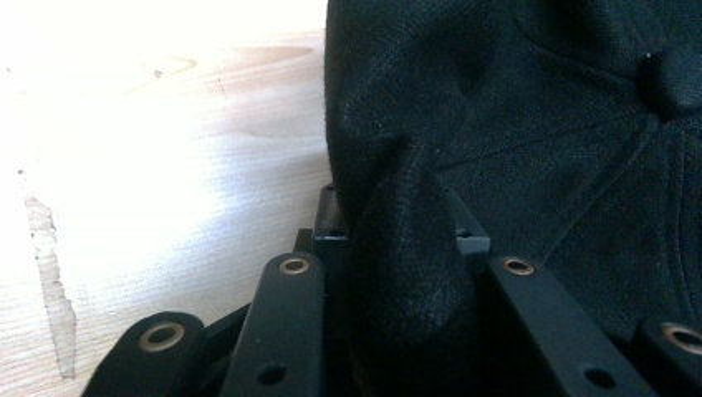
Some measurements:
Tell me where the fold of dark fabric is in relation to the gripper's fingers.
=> The fold of dark fabric is between the gripper's two fingers.
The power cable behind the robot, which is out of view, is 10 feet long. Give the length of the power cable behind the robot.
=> The power cable behind the robot is 10 feet long.
If I drew a straight line from the surface at (411, 268) to the cap at (406, 248), how long would it be? Reply in plain English.
=> Taking depth into account, the surface at (411, 268) and the cap at (406, 248) are 0.4 cm apart.
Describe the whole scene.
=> A black gripper is at the bottom of the view, with a fold of dark fabric between its fingers. The fabric looks like a cap with stitched panels and a round button, and it lies on a pale wood-grain surface. Bright light glares off the surface on the left, where there is also a long worn mark.
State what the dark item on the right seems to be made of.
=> It seems to be made of a woven or felt-like fabric.
